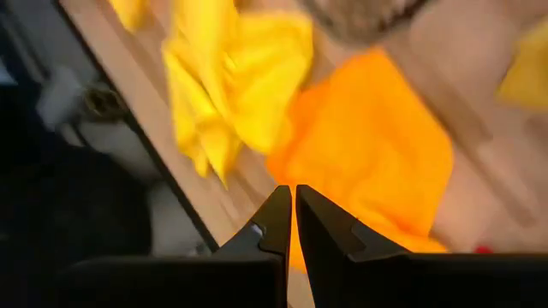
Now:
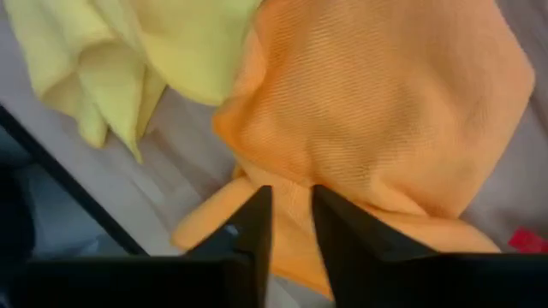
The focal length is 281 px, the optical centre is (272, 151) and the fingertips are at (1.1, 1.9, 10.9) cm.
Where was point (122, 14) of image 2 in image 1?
[222, 105]
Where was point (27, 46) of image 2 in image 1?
[176, 121]
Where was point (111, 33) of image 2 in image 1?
[217, 115]
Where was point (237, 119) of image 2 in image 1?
[279, 161]
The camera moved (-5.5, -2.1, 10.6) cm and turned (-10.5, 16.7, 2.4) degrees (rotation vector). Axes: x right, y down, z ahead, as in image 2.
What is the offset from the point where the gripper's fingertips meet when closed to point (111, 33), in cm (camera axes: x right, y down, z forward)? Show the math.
In image 1: (217, 115)
Lens distortion: small
Corrected for the turn = (217, 115) rotated by (10.5, -16.7, -2.4) degrees = (116, 58)
Shift in y = 58 − 33 = 25 px
Pixels from centre = 58 − 151 = -93 px
Depth = (focal length × move down − pixels from centre × move ahead) / shift = (281 × (-2.1) − (-93) × 10.6) / 25 = (-590.1 − (-985.8)) / 25 = 395.7 / 25 = 15.8 cm
Right of the camera = (x − centre x) × depth / focal length = (111 − 272) × 15.8 / 281 = -9.1 cm
Down from the camera = (y − centre y) × depth / focal length = (33 − 151) × 15.8 / 281 = -6.6 cm
Offset = (right, down, depth) − fingertips = (-9.1, -6.6, 15.8) − (1.1, 1.9, 10.9) = (-10.2, -8.5, 4.9) cm
If I closed now, would that point be between the fingertips? no
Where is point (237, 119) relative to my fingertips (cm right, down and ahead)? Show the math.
In image 1: (279, 161)
Lens distortion: small
Corrected for the turn = (279, 161) rotated by (10.5, -16.7, -2.4) degrees = (194, 110)
Shift in x = 194 − 237 = -43 px
Pixels from centre = 194 − 272 = -78 px
Depth = (focal length × move right − pixels from centre × move ahead) / shift = (281 × (-5.5) − (-78) × 10.6) / (-43) = (-1545.5 − (-826.8)) / (-43) = -718.7 / (-43) = 16.7 cm
Right of the camera = (x − centre x) × depth / focal length = (237 − 272) × 16.7 / 281 = -2.1 cm
Down from the camera = (y − centre y) × depth / focal length = (119 − 151) × 16.7 / 281 = -1.9 cm
Offset = (right, down, depth) − fingertips = (-2.1, -1.9, 16.7) − (1.1, 1.9, 10.9) = (-3.2, -3.8, 5.8) cm
If I closed now, would that point be between the fingertips? no
